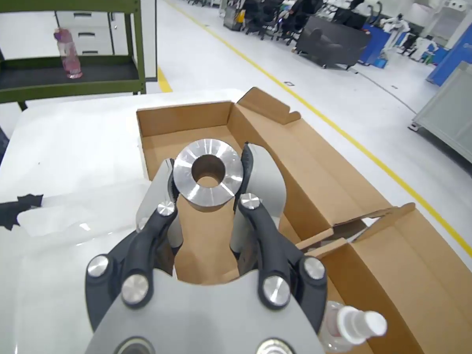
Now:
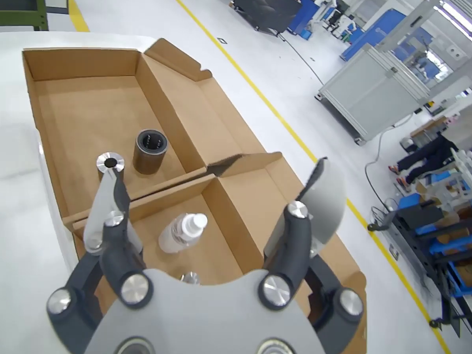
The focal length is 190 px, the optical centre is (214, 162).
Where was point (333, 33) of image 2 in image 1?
[411, 57]
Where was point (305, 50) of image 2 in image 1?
[384, 79]
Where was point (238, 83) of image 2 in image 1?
[312, 122]
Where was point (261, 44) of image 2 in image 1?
[331, 80]
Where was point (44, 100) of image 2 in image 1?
[150, 153]
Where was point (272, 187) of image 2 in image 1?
[410, 254]
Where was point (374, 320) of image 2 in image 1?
out of view
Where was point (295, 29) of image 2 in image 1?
[366, 59]
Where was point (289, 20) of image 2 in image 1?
[359, 53]
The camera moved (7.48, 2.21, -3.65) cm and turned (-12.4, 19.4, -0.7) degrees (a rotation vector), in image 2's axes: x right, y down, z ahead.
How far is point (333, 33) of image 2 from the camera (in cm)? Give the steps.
In image 1: (411, 57)
Lens distortion: too large to triangulate
Estimated depth ≈ 602.9 cm
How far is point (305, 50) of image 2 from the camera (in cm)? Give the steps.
In image 1: (384, 79)
Lens distortion: too large to triangulate
Estimated depth ≈ 388.4 cm
